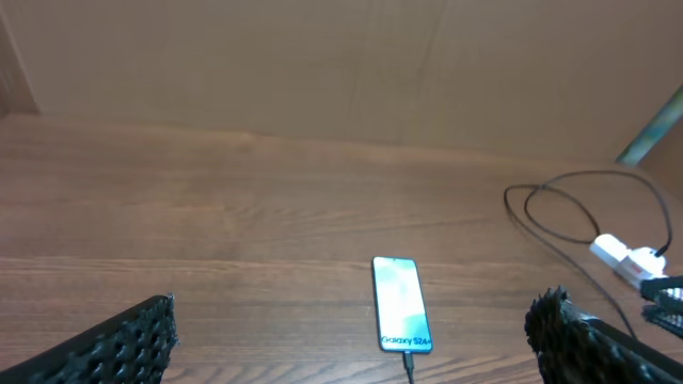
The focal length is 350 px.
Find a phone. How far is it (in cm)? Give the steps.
Position in the image: (401, 314)
Edge pixels: (377, 307), (423, 303)
Span in the image = sqrt((423 - 377)**2 + (307 - 303)**2) = 46 px
Actual span ~ 7.4 cm
Distance from the camera = focal length * actual span / span in the image = 350 * 7.4 / 46 = 56.3 cm
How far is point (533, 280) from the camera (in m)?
0.619
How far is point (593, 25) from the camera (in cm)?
74.7
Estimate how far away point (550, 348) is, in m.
0.083
